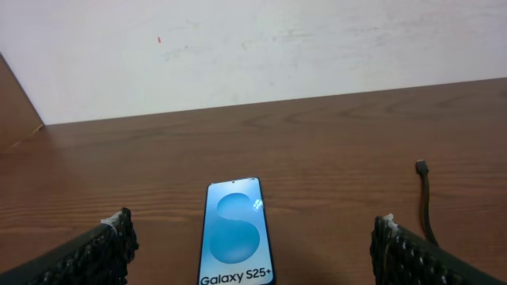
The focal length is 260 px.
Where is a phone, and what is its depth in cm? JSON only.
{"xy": [236, 256], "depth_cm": 26.3}
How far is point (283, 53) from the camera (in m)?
0.56
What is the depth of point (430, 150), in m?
0.39
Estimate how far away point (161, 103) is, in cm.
62.2
